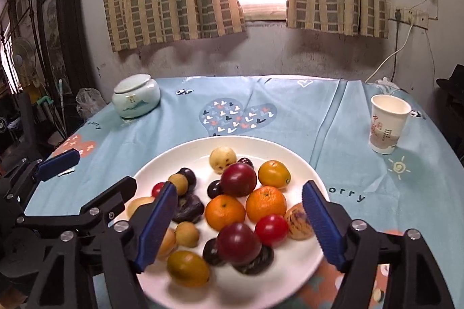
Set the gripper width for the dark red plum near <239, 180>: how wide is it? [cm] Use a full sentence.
The dark red plum near <239, 180> is roughly 4.4cm across.

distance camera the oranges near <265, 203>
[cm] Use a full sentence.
The z-distance from the camera to the oranges near <265, 203> is 20.7cm.

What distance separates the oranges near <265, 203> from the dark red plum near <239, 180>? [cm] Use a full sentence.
The vector from the oranges near <265, 203> to the dark red plum near <239, 180> has a length of 4.0cm.

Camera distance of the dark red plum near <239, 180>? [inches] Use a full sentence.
The camera is separated from the dark red plum near <239, 180> by 8.9in.

